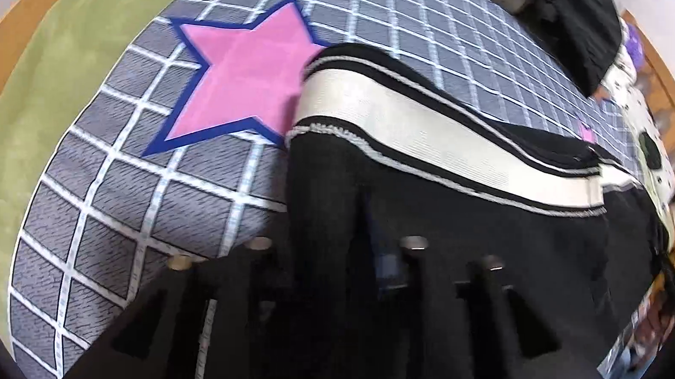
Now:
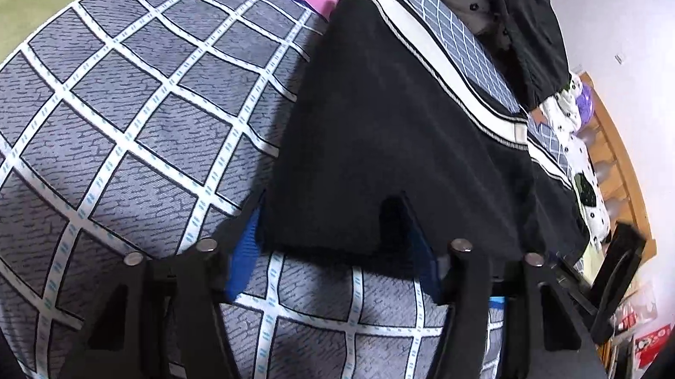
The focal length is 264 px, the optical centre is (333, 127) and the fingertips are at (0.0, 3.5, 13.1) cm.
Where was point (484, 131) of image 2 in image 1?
[550, 214]
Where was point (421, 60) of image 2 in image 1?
[448, 183]
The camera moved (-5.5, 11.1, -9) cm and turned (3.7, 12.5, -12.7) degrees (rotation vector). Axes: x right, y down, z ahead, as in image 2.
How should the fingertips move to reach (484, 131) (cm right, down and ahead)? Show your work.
Match in image 1: (550, 214)
Lens distortion: too large to triangulate
Depth ≈ 26.4 cm
Right of the camera ≈ 17.1 cm
Down from the camera ≈ 0.5 cm
From the fingertips = (right, down, depth) − fingertips = (17.1, 0.5, 26.4) − (0.0, 3.5, 13.1) = (17.1, -3.0, 13.3) cm
If I closed now, would that point be between the fingertips? no
